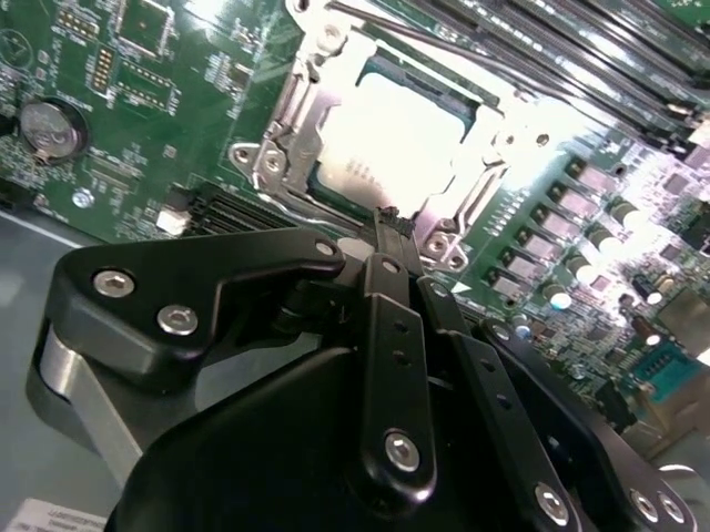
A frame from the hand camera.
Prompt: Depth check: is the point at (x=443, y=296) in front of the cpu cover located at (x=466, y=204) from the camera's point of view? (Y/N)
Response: Y

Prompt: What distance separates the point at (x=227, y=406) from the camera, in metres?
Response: ~0.07 metres

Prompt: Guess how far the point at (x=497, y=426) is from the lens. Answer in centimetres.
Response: ~8 centimetres

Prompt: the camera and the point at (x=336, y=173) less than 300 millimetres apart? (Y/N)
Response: Y

